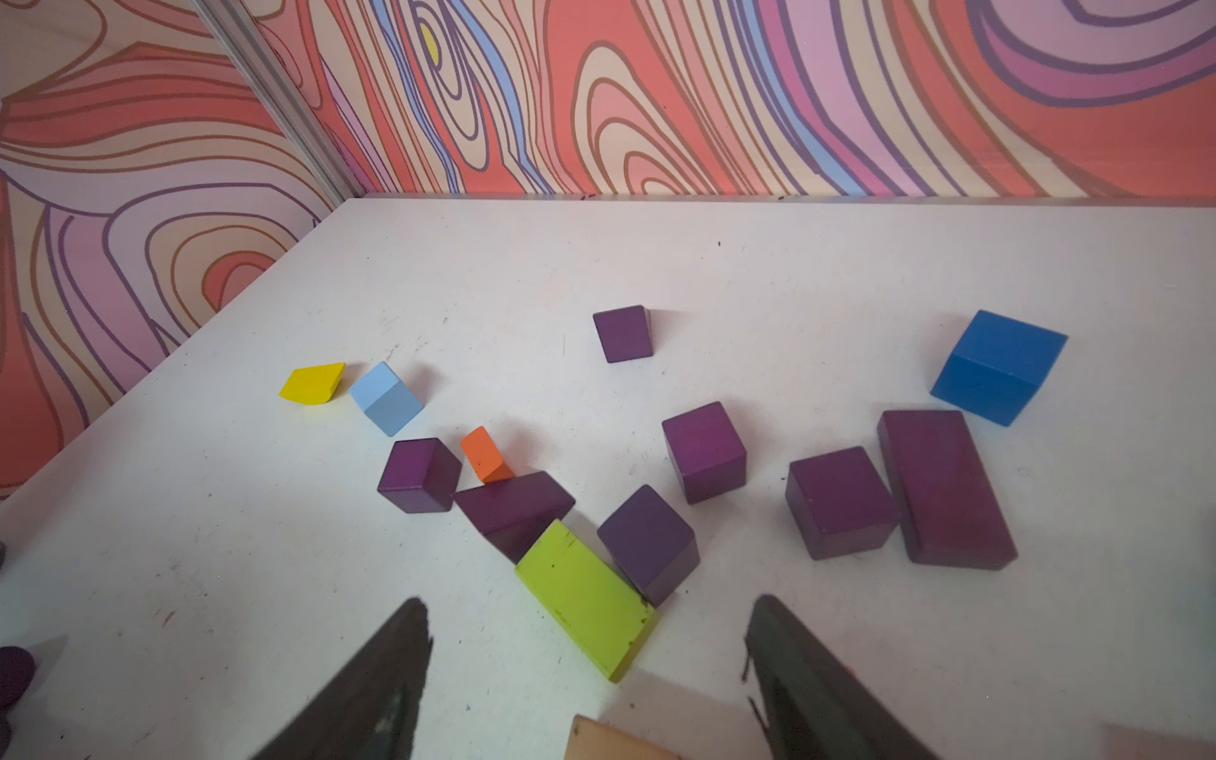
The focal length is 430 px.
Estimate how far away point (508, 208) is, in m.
0.453
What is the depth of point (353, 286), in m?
0.443
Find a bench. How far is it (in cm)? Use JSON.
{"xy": [790, 262], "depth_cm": 29.0}
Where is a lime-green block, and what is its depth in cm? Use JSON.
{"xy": [586, 598], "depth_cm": 18.4}
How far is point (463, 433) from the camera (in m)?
0.282
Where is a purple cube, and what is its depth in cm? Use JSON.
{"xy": [648, 543], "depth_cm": 17.5}
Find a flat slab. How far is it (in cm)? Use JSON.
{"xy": [943, 487], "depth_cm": 17.0}
